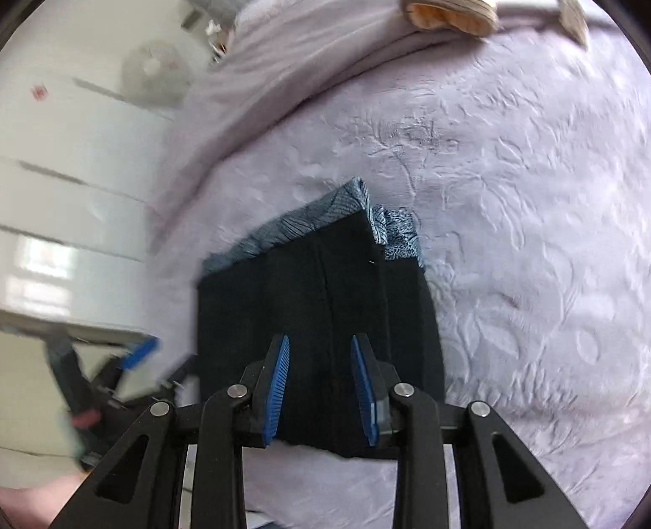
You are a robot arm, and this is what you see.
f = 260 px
Prompt: In terms of distance to the camera, which is greater: the point at (144, 90) or the pants @ (316, 317)?
Response: point at (144, 90)

Prompt: How far back from the lens is the point at (147, 93)? Use cm.
Response: 121.1

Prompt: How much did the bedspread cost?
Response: The photo doesn't show the bedspread's price, so I can't tell.

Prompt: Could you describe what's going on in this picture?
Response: A black gripper with blue ridged pads reaches over a bed with a pale lilac, embossed cover. Between its jaws lies a folded piece of dark fabric with a patterned blue-grey band along its top. Pale floor tiles and part of a second gripper are visible off to the left.

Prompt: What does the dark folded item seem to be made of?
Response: Woven or knitted fabric

Prompt: need distance the pants @ (316, 317) to the point at (254, 118)
Use cm.
Response: 35.0

